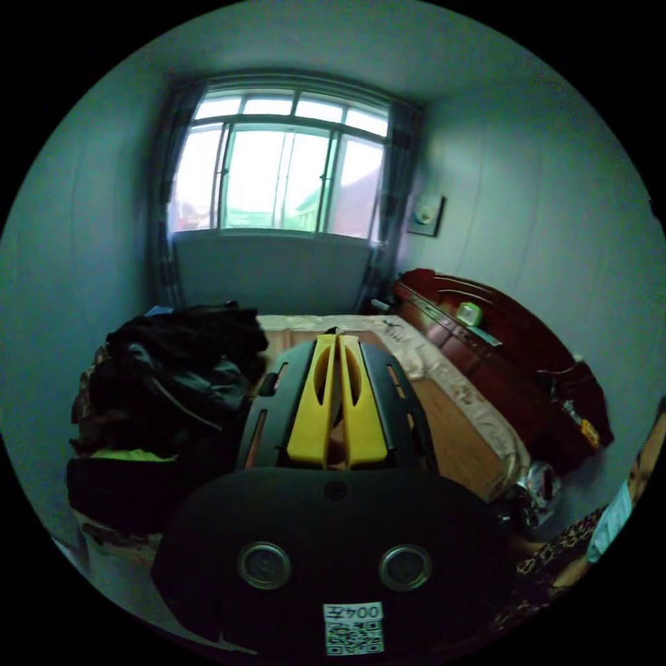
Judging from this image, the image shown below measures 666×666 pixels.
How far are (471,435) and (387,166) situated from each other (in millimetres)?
3358

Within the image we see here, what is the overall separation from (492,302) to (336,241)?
2.158 m

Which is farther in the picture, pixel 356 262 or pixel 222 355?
pixel 356 262

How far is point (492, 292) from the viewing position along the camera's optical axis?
4.860ft

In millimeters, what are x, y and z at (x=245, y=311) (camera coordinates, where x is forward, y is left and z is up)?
(1384, 677, 208)

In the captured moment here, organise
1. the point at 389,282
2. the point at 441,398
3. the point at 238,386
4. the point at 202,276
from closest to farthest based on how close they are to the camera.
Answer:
the point at 238,386 < the point at 441,398 < the point at 202,276 < the point at 389,282

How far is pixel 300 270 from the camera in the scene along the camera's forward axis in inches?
105.62

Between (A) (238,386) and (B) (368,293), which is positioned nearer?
(A) (238,386)

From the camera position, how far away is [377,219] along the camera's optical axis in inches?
102.95

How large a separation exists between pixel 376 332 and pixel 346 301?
47.12 inches

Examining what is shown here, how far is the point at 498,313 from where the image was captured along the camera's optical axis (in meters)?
1.414

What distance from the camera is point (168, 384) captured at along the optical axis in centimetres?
67.9

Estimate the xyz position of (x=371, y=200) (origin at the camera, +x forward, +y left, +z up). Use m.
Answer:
(2.533, -0.554, 2.133)

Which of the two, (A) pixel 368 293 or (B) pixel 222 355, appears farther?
(A) pixel 368 293

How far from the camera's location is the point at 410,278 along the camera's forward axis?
8.470ft

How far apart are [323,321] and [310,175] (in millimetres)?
2107

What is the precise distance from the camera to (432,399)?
1.338 meters

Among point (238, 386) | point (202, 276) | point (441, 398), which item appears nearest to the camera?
point (238, 386)

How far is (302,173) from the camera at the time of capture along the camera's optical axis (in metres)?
2.120

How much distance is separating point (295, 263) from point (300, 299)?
1.803ft

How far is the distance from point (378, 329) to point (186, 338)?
1828mm

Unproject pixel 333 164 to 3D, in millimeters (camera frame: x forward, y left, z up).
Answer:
(2119, 29, 2490)

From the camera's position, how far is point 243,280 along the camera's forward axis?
248.3 centimetres
